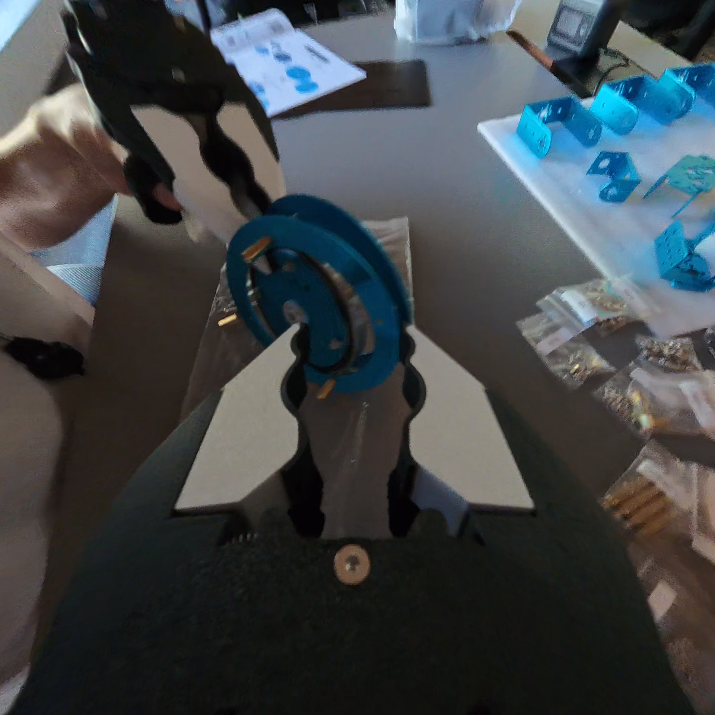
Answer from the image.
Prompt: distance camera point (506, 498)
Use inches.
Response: Its depth is about 2.5 in.

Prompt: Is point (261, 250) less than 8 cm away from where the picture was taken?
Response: Nope.

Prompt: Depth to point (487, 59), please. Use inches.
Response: Somewhere near 17.4 in.

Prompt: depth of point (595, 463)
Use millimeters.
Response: The depth is 193 mm.

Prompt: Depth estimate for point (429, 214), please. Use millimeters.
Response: It's roughly 304 mm from the lens.

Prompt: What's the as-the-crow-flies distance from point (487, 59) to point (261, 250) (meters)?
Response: About 0.538 m apart.

